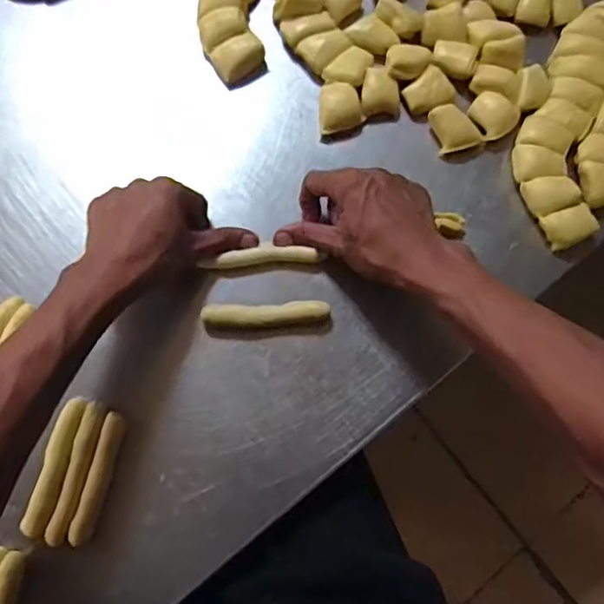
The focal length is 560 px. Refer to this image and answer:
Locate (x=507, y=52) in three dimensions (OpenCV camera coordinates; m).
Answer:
(0.201, -0.244, 0.544)

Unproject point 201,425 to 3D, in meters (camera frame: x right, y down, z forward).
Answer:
(-0.080, 0.099, 0.444)

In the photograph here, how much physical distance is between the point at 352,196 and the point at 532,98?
236 millimetres

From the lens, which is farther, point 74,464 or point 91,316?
point 74,464

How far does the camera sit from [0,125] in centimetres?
51.5

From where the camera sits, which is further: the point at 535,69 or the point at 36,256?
the point at 535,69

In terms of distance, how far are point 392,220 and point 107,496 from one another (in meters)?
0.303

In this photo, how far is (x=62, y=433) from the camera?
425 millimetres

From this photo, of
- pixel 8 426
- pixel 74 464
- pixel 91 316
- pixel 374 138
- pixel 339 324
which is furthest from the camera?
pixel 374 138

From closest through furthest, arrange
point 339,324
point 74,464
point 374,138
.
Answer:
point 74,464 < point 339,324 < point 374,138

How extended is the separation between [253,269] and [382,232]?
0.123m

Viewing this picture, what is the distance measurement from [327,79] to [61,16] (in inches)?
11.06

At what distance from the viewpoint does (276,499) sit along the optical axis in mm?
434

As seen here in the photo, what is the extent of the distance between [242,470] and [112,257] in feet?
0.628

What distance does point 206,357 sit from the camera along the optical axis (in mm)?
457

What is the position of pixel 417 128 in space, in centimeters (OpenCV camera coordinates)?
(11.2, -16.8, 53.6)

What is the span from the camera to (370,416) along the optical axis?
45.1 cm

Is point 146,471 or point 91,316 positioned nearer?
point 91,316

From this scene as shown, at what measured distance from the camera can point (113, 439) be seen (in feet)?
1.404

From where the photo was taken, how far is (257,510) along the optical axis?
1.413 ft

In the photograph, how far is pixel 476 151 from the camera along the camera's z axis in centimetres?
53.2

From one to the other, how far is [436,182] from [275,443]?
28.3 cm

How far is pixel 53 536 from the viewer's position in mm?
404
